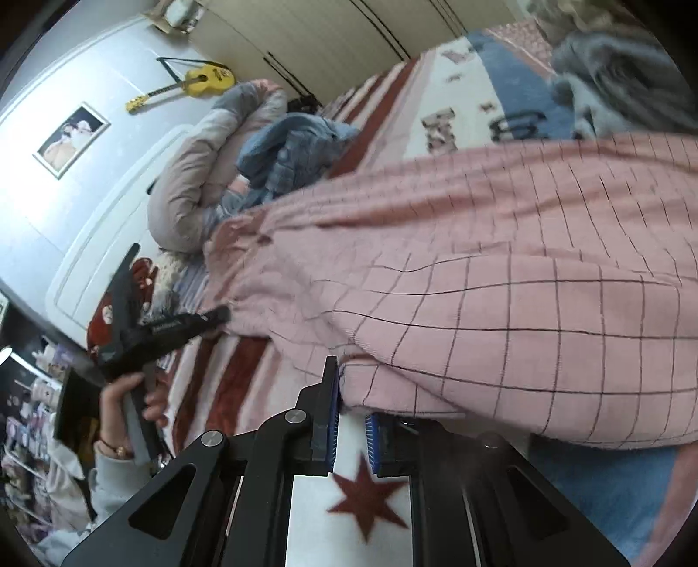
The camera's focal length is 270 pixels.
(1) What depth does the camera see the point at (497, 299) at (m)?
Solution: 0.079 m
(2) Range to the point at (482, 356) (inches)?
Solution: 2.8 in
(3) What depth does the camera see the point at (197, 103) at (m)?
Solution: 1.397 m
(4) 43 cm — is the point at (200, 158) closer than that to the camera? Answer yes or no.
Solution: no
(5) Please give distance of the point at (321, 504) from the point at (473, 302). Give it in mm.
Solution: 138 mm
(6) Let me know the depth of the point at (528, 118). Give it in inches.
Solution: 7.0 in
